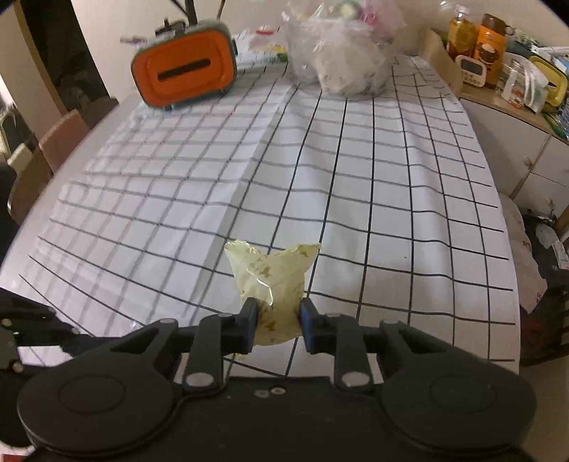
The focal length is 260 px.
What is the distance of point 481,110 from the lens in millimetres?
378

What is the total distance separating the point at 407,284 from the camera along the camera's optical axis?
221mm

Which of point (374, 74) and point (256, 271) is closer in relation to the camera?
point (256, 271)

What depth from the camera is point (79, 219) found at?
1.037 feet

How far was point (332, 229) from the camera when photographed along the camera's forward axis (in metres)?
0.260

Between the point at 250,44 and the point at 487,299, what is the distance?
0.708 metres

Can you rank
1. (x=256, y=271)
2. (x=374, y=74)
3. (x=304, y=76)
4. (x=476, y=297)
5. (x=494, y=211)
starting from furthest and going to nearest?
(x=304, y=76), (x=374, y=74), (x=494, y=211), (x=476, y=297), (x=256, y=271)

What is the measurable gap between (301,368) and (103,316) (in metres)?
0.213

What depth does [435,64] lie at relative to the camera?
0.448 meters

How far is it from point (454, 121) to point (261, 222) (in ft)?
1.252

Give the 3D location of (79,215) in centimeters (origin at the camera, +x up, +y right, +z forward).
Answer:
(4.0, -30.8, 32.0)

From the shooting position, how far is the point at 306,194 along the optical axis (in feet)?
0.941

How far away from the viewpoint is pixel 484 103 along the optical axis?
0.365m

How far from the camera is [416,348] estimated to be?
0.242ft

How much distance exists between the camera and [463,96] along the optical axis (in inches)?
14.62

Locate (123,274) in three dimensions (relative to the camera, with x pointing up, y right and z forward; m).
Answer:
(-0.036, -0.176, 0.259)

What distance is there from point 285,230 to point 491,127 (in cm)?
53.3

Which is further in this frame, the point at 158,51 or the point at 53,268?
the point at 158,51

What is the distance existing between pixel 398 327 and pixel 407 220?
8.07 inches

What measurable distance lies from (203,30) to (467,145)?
471 millimetres

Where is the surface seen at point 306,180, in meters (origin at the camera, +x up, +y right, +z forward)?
(0.071, 0.030, 0.298)

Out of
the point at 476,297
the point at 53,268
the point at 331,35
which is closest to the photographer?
the point at 476,297

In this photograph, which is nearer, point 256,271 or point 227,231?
point 256,271
